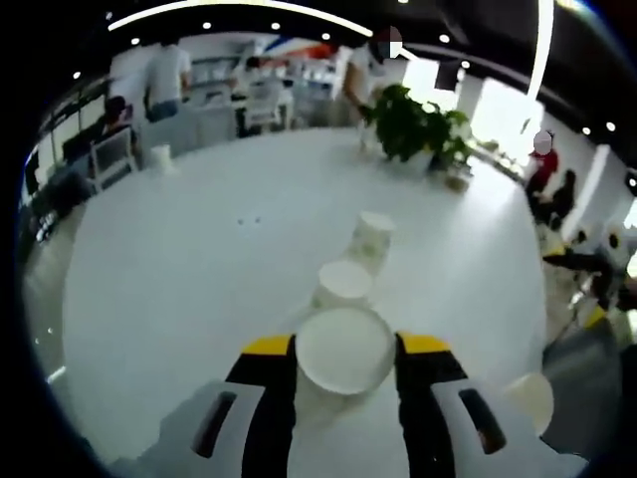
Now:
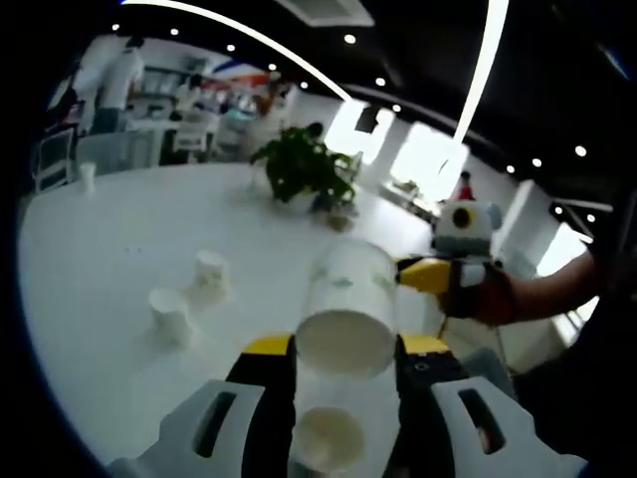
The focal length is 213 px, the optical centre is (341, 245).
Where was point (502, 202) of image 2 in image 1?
[580, 165]
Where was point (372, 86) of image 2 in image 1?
[436, 43]
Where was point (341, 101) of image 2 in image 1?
[407, 60]
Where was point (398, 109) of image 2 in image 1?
[467, 65]
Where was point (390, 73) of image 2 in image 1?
[451, 29]
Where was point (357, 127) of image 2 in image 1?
[437, 86]
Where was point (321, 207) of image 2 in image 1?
[437, 167]
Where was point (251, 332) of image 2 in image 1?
[420, 302]
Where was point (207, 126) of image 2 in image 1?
[277, 100]
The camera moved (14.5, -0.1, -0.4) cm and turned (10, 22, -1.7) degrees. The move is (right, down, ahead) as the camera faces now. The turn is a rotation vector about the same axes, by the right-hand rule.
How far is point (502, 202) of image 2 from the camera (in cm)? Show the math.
In image 1: (580, 165)
Lens distortion: too large to triangulate
Depth ≈ 400.8 cm
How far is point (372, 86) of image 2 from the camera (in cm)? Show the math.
In image 1: (436, 43)
Lens distortion: too large to triangulate
Depth ≈ 378.6 cm
